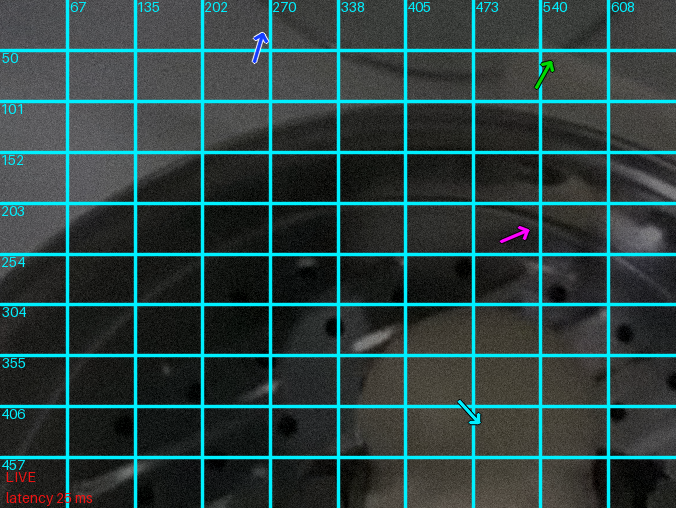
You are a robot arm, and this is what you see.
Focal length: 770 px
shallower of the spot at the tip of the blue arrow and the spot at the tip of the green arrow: The spot at the tip of the green arrow.
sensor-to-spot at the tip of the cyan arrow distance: 217 millimeters.
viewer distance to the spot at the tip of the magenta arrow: 259 millimeters.
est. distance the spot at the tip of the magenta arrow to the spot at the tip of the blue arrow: 242 millimeters.
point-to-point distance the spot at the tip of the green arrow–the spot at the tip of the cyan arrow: 110 millimeters.
